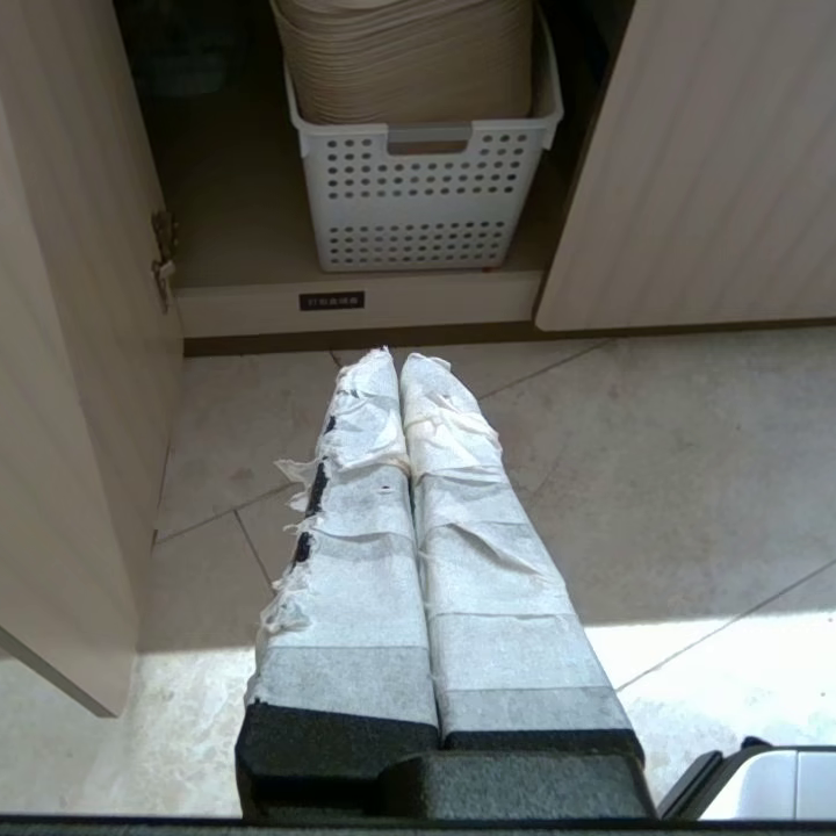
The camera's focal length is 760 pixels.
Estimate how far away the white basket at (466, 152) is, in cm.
74.5
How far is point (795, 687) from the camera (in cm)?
69.9
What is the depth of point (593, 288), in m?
0.813
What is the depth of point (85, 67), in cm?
54.8
